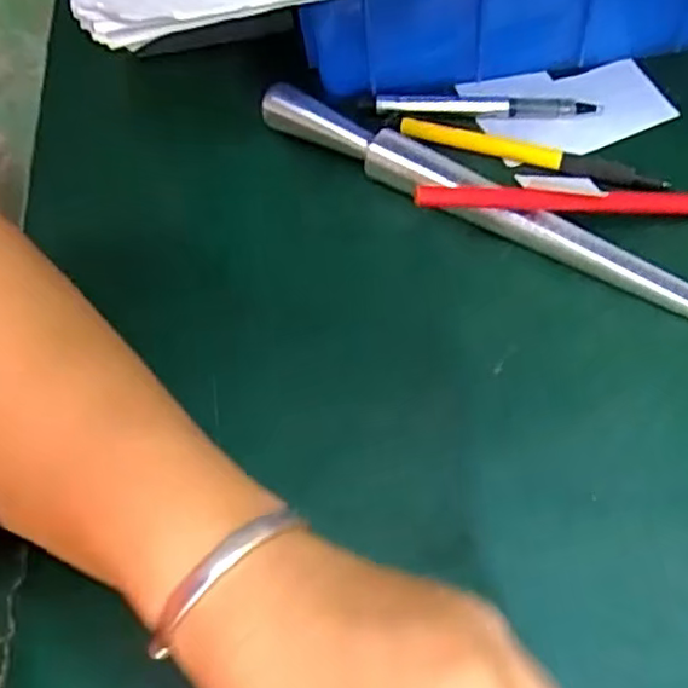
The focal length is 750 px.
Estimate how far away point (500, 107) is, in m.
0.376
